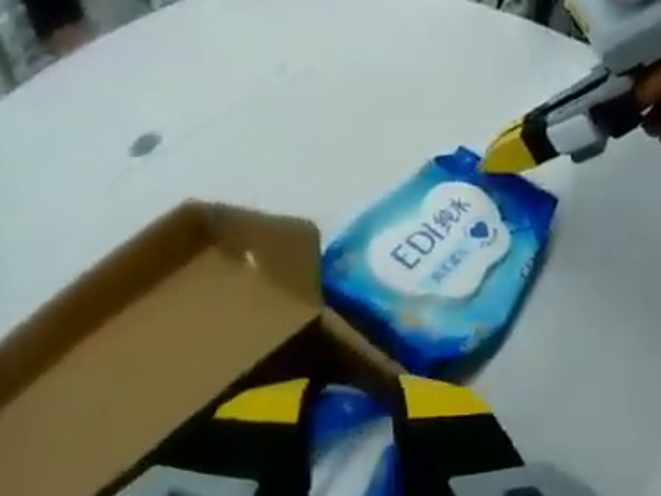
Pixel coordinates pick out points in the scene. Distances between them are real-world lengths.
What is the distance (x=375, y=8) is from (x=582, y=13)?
0.548 m

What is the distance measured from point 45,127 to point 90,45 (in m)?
0.354

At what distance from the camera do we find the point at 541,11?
0.706 metres

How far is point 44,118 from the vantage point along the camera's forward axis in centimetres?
47.8

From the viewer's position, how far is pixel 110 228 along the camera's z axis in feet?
1.052

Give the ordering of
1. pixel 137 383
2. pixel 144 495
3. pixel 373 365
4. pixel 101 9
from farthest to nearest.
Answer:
1. pixel 101 9
2. pixel 137 383
3. pixel 373 365
4. pixel 144 495

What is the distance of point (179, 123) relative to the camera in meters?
0.413

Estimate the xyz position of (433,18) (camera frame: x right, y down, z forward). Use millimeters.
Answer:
(178, -400, 565)

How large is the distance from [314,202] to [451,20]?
487 mm

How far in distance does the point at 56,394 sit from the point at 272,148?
29.7 centimetres

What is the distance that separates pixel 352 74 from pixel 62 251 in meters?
0.396

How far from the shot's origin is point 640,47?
13.8 centimetres

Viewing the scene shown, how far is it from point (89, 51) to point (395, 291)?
2.781ft

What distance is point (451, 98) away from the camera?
0.407m

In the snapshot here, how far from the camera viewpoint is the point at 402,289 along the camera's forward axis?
0.223 meters

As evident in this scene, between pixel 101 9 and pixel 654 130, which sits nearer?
pixel 654 130

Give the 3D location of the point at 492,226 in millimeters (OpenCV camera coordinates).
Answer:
(112, -14, 246)

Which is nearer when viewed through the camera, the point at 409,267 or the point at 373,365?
the point at 373,365

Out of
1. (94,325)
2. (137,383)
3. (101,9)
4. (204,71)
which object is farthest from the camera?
(101,9)

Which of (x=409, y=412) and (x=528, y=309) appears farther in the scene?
(x=528, y=309)

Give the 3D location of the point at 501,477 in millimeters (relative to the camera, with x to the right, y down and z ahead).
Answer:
(34, 48, 62)

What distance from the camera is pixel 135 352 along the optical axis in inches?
8.97

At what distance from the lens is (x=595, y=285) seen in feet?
0.817
